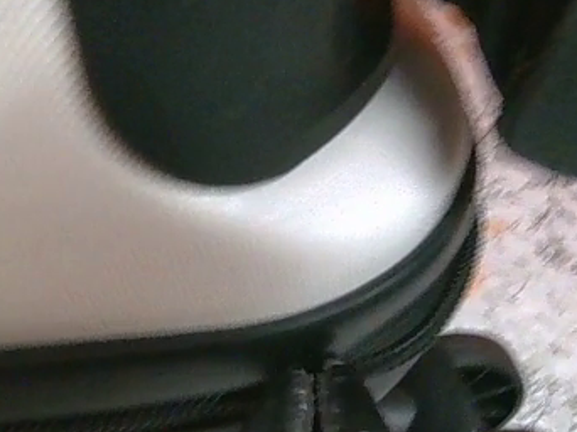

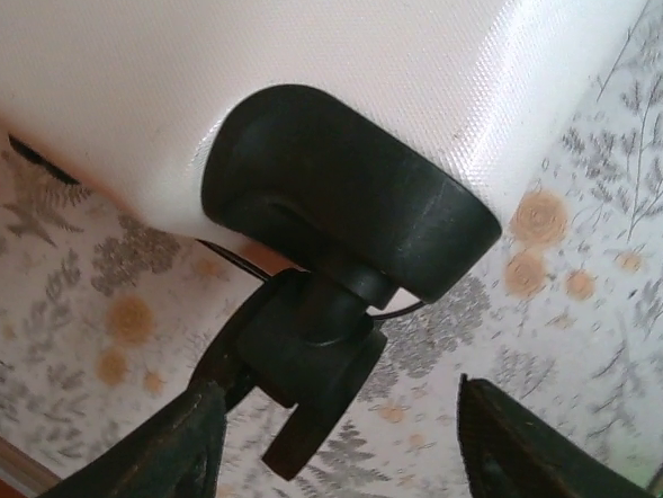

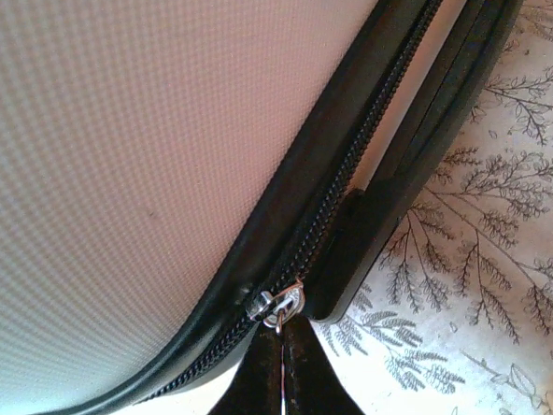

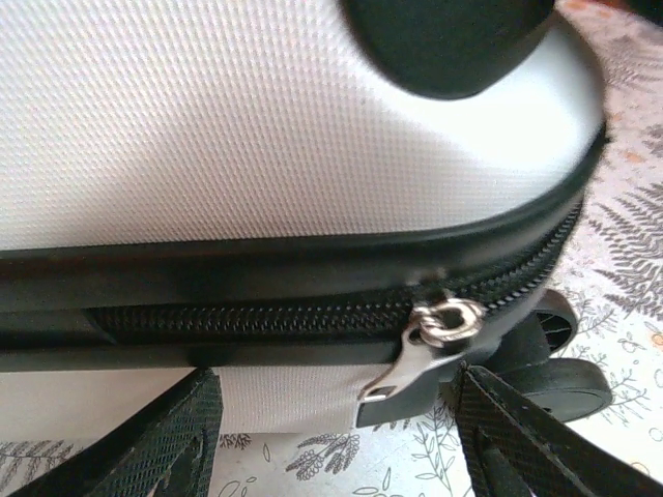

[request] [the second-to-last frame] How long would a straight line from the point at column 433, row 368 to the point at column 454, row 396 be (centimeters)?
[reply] 1.3 cm
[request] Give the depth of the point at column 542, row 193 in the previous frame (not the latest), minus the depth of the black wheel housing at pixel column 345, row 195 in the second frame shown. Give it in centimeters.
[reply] 6.2 cm
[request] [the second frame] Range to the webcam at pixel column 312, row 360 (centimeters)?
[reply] 12.1 cm
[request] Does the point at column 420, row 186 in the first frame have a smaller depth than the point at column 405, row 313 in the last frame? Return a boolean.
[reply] false
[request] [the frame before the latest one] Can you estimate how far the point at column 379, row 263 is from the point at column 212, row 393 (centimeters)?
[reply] 11.2 cm
